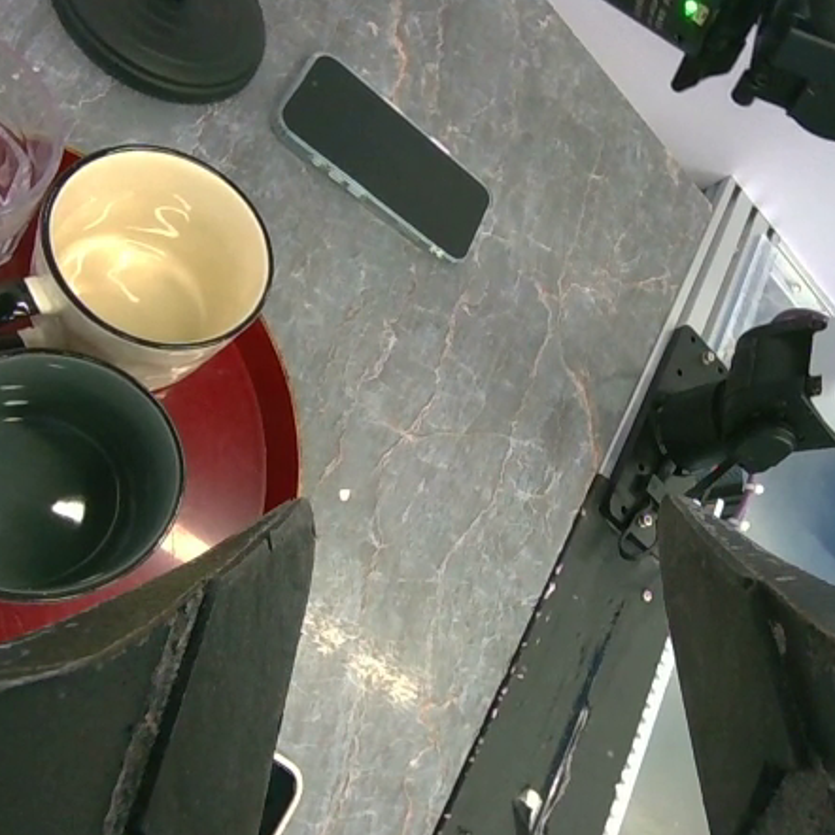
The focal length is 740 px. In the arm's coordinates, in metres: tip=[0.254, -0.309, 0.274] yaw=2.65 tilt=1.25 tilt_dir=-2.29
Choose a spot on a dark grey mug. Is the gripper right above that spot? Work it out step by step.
Dark grey mug: pixel (33, 497)
Where the gripper would land: (184, 591)
Gap right in the picture ~ -0.071 m
Gap up in the picture ~ 0.036 m
Picture right, in the arm's axes = (cos(yaw), sin(yaw)) = (cos(2.65), sin(2.65)) = (-0.882, 0.472)
Picture up, in the arm's axes = (-sin(yaw), cos(yaw)) = (-0.472, -0.882)
Move = gap right * picture right + gap up * picture up = -0.071 * (-0.882, 0.472) + 0.036 * (-0.472, -0.882) = (0.046, -0.065) m
Target = tip + move = (0.254, -0.309) + (0.046, -0.065) = (0.300, -0.374) m
Distance to move = sqrt(0.046**2 + (-0.065)**2) = 0.080 m
Lined up (within 0.02 m)? 0.080 >= 0.02, so no
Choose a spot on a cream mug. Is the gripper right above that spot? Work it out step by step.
Cream mug: pixel (153, 263)
Where the gripper would land: (184, 591)
Gap right in the picture ~ -0.038 m
Gap up in the picture ~ 0.154 m
Picture right, in the arm's axes = (cos(yaw), sin(yaw)) = (cos(2.65), sin(2.65)) = (-0.882, 0.472)
Picture up, in the arm's axes = (-sin(yaw), cos(yaw)) = (-0.472, -0.882)
Move = gap right * picture right + gap up * picture up = -0.038 * (-0.882, 0.472) + 0.154 * (-0.472, -0.882) = (-0.039, -0.154) m
Target = tip + move = (0.254, -0.309) + (-0.039, -0.154) = (0.215, -0.463) m
Distance to move = sqrt((-0.039)**2 + (-0.154)**2) = 0.159 m
Lined up (within 0.02 m)? 0.159 >= 0.02, so no
